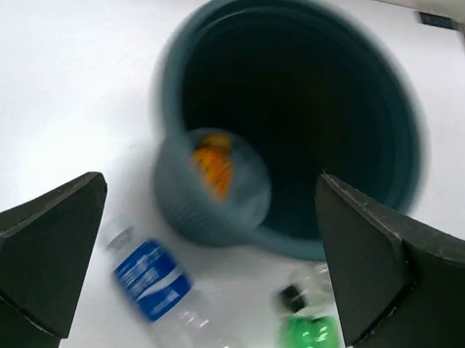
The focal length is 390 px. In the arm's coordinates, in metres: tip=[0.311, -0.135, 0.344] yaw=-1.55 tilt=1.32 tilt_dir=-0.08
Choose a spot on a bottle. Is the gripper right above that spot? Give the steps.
Bottle: pixel (149, 277)
Spot straight below the gripper: (115, 263)
Offset right in the image ≈ 0.031 m
Offset up in the image ≈ -0.018 m
Image right, in the arm's axes = (cos(yaw), sin(yaw)) = (cos(-1.55), sin(-1.55)) = (0.021, -1.000)
Image up, in the arm's axes = (-sin(yaw), cos(yaw)) = (1.000, 0.021)
Move = offset right × image right + offset up × image up = 0.031 × (0.021, -1.000) + (-0.018) × (1.000, 0.021) = (-0.017, -0.031) m
Target = tip + move = (0.311, -0.135) + (-0.017, -0.031) = (0.294, -0.166) m
Distance to move = √((-0.017)² + (-0.031)²) = 0.035 m
Lined up (within 0.02 m)? 0.035 ≥ 0.02, so no
